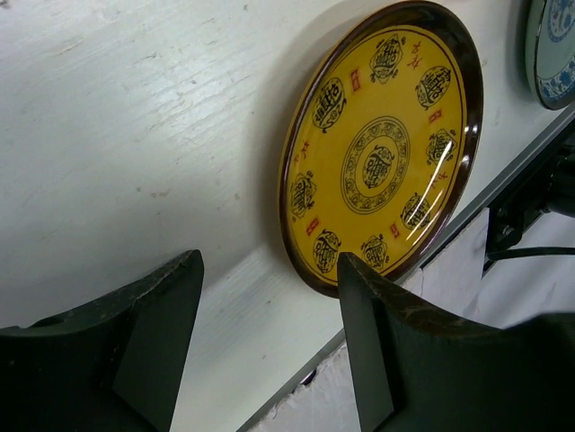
Give the depth of the spot at pixel (437, 64) relative to the camera. Answer: 18.6 centimeters
Please tell me the depth of the spot at pixel (406, 275) as seen from the camera. Answer: 26.5 centimeters
Is the spot at pixel (39, 106) nearer to the point the photo was taken from than the spot at pixel (446, 197)? Return a boolean. Answer: true
Tell me the distance from the viewpoint to the spot at pixel (81, 130). Answer: 10.9 centimeters
Tell me if the spot at pixel (225, 139) is beyond 20 centimeters from the camera. Return a boolean. Answer: false
how far away is the spot at pixel (201, 367) from the camera in this shot Answer: 17.6 centimeters
Now find how far the spot at pixel (406, 275) is from the spot at pixel (225, 139). Answer: 18.6 centimeters
